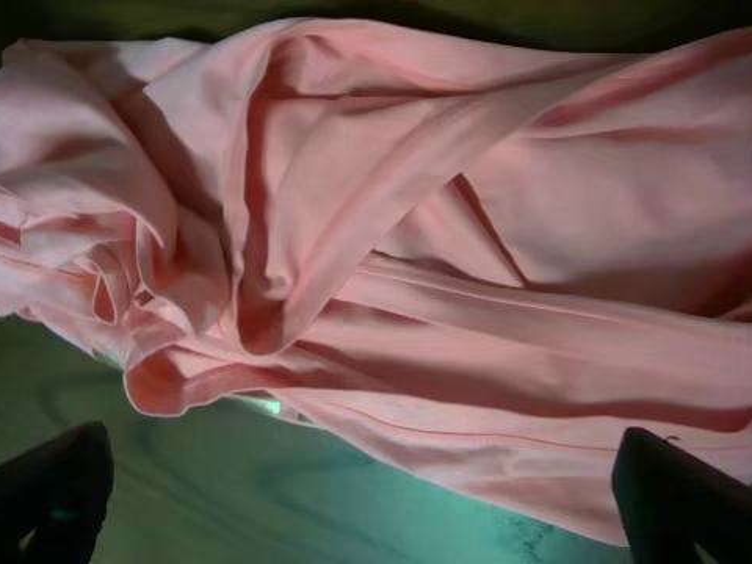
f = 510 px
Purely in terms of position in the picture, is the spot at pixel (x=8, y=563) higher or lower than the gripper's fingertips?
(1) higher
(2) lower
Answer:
2
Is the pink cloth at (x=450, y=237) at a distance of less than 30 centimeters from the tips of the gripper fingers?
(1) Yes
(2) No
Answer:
1
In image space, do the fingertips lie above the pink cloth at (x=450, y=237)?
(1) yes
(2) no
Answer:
2
